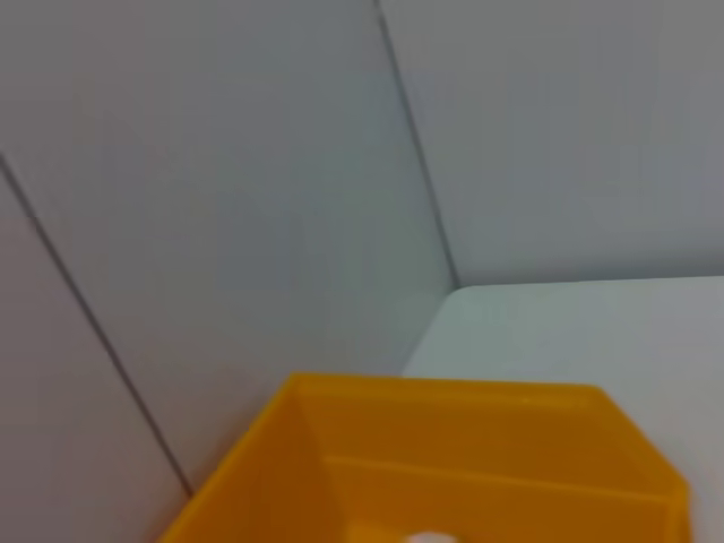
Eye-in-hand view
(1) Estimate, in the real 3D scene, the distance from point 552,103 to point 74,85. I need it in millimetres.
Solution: 412 mm
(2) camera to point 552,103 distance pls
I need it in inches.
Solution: 23.6 in
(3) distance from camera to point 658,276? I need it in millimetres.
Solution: 642 mm
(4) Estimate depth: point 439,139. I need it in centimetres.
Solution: 65.4 cm
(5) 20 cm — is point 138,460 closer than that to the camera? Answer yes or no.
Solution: no
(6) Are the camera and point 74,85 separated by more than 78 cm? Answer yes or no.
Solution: no
